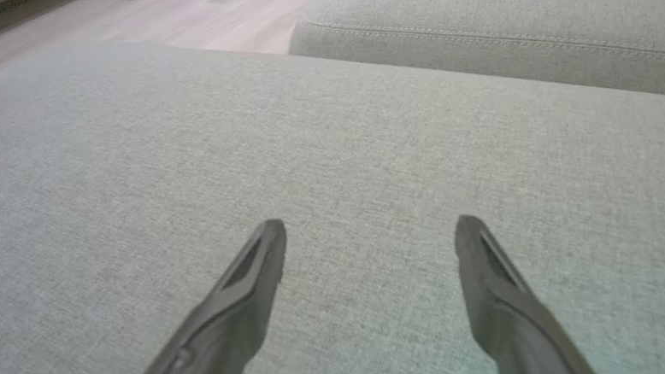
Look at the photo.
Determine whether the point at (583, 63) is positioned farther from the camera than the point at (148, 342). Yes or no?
Yes

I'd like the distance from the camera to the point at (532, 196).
~17.9 centimeters

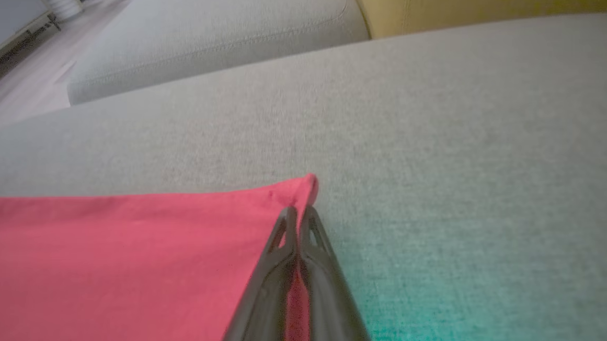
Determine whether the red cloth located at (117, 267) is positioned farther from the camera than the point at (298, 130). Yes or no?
No

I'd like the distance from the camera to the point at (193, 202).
~13.3 centimeters

